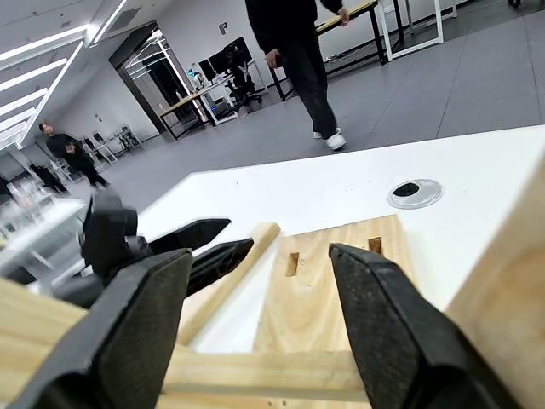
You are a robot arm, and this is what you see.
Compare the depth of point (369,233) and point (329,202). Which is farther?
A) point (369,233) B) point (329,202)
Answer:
B)
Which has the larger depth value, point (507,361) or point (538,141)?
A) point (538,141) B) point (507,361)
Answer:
A)
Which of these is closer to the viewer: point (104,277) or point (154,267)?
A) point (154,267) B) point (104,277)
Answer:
A)
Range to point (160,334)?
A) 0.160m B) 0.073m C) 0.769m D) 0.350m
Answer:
B)
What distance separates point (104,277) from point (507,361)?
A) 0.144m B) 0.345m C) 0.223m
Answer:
C)
